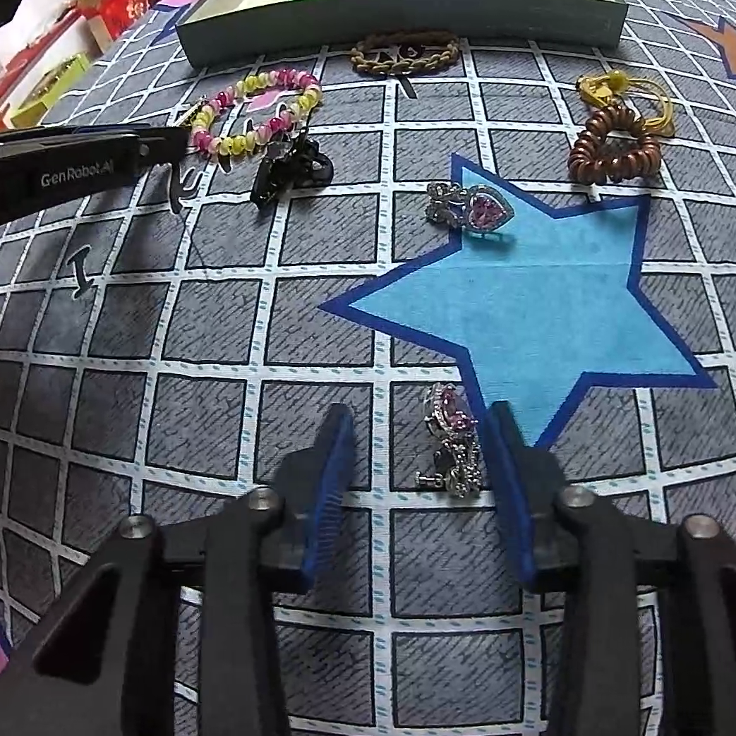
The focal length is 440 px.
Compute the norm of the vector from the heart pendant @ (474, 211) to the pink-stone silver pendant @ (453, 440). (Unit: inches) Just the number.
3.2
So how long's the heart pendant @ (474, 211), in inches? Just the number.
1.3
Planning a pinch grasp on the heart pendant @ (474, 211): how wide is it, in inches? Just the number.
0.7
